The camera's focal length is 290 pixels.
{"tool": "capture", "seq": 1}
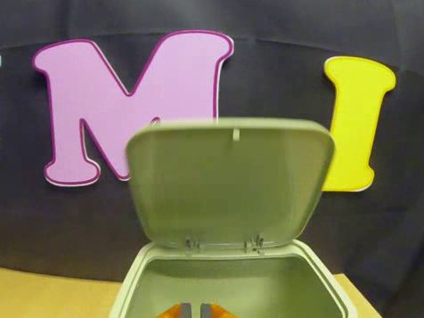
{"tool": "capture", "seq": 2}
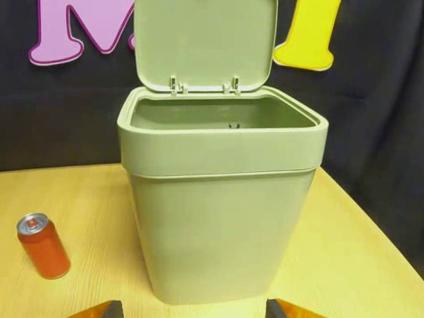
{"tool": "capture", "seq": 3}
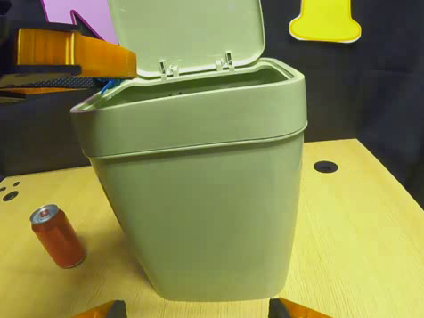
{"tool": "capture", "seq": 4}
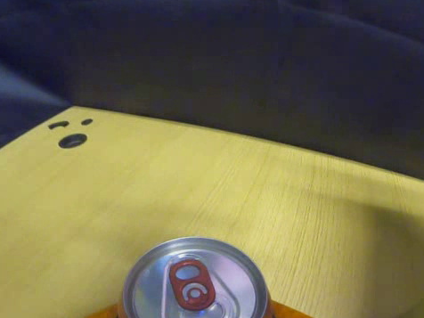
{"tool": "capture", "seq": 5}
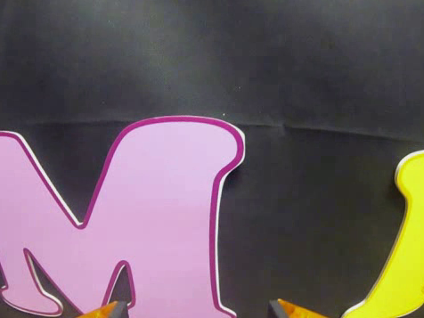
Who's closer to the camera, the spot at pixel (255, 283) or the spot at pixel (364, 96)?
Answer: the spot at pixel (364, 96)
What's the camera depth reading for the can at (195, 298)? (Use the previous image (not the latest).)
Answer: 86mm
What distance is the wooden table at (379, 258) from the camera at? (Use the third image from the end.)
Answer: 337mm
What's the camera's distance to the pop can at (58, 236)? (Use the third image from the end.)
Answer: 378mm
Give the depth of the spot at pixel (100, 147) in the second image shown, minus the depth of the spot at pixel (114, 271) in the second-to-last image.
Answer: 418mm
